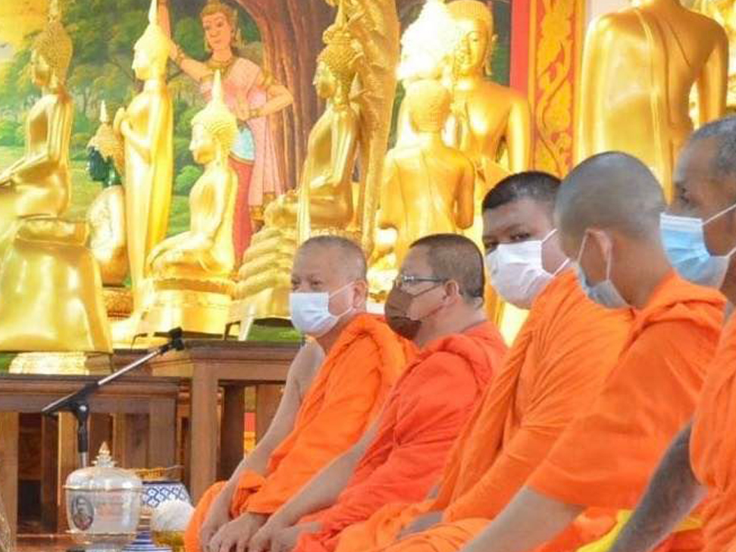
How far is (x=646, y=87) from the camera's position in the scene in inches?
371

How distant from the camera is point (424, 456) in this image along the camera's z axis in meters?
5.07

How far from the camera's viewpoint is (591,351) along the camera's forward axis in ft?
13.2

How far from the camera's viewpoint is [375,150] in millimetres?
9781

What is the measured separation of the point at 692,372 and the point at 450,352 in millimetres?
1401

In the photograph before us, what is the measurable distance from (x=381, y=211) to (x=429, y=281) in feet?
15.0

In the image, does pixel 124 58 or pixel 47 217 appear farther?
pixel 124 58

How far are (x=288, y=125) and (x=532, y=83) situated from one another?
49.9 inches

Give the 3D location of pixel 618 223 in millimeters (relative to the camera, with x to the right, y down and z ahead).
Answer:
(398, -83, 3787)

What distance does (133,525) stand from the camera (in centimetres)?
613

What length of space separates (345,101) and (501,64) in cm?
272

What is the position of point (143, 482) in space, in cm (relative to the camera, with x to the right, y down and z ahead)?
(-63, 58, 665)

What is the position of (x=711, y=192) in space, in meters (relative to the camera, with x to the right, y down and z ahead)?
(0.48, -0.12, 3.38)

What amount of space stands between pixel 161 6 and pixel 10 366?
3591 mm

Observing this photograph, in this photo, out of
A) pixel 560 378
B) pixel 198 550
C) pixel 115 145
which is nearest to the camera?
pixel 560 378

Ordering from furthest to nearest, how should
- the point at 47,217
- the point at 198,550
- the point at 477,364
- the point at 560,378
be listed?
the point at 47,217, the point at 198,550, the point at 477,364, the point at 560,378

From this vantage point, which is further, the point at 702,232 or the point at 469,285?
the point at 469,285

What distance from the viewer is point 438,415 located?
16.5 feet

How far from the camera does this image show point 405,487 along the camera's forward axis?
5.09m

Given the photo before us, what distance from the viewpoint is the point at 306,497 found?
5.41 m

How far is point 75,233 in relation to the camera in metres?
9.17

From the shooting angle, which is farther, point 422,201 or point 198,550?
point 422,201

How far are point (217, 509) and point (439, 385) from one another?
1150 millimetres
